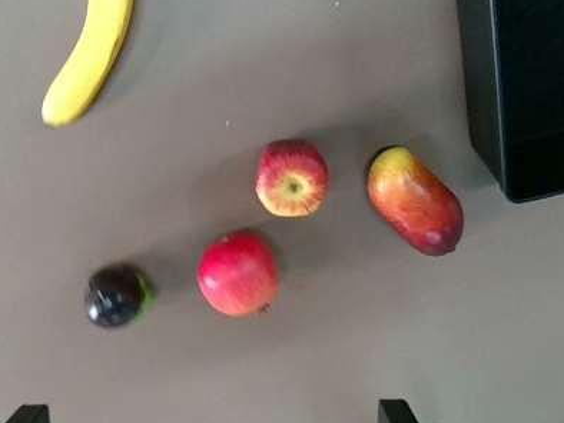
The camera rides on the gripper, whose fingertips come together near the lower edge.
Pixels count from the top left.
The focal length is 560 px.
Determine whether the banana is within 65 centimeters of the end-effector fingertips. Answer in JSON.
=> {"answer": true}
